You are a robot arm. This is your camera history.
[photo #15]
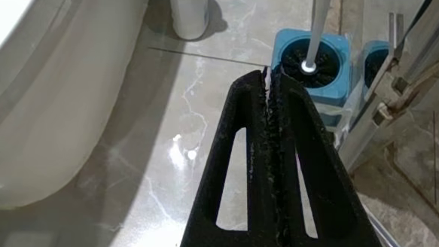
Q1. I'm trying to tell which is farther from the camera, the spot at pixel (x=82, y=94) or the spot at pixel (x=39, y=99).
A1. the spot at pixel (x=82, y=94)

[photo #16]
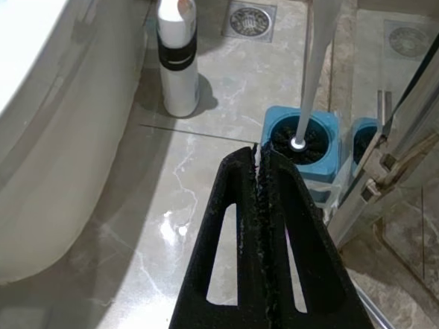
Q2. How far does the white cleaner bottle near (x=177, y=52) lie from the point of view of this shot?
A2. approx. 27.3 inches

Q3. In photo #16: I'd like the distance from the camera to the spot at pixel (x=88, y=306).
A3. approx. 27.5 inches

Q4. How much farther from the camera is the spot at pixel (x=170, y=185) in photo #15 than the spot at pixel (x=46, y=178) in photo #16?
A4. 6.4 inches

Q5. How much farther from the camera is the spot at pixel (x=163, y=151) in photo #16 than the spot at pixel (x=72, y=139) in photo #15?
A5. 6.0 inches

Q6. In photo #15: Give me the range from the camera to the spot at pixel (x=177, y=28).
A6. approx. 32.5 inches

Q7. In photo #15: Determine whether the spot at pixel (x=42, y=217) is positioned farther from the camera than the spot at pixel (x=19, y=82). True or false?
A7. true

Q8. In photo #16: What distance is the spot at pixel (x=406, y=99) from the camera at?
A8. approx. 15.9 inches

